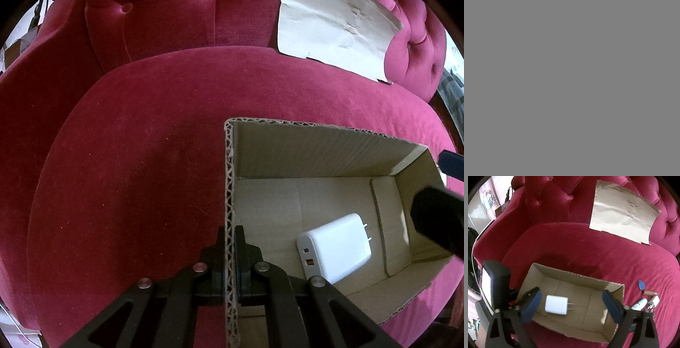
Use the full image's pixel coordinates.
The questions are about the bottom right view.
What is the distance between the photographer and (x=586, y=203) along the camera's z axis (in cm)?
27.5

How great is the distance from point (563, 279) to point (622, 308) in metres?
0.157

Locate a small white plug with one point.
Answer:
(654, 301)

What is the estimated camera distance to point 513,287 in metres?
0.228

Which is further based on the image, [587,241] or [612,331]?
[587,241]

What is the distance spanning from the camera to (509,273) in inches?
3.15

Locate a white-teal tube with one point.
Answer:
(639, 303)

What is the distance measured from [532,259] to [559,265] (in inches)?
4.47

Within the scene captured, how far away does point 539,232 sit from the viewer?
0.360 metres

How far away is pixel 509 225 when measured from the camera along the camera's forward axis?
30.0 centimetres

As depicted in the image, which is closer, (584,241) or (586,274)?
(586,274)

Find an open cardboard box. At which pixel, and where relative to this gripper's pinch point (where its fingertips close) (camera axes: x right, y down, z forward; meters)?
[576,275], offset (0.006, -0.021, 0.029)

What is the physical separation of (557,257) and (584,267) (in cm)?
9.6

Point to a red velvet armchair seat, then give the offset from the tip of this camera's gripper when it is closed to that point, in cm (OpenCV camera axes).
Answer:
(587, 244), offset (5.1, -11.7, 14.7)

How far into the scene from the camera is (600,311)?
17.3 centimetres

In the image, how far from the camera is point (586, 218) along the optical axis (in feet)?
1.117

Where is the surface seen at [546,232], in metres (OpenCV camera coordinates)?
(-0.122, -0.165, 0.346)

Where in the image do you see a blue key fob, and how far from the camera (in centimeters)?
[641,285], 18.0 centimeters

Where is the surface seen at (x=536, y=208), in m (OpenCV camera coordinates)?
(-0.210, -0.344, 0.353)

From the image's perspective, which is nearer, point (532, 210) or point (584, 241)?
point (584, 241)

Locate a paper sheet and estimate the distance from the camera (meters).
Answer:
(623,211), 0.237 meters

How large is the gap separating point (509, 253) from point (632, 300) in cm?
53.9

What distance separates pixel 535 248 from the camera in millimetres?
301
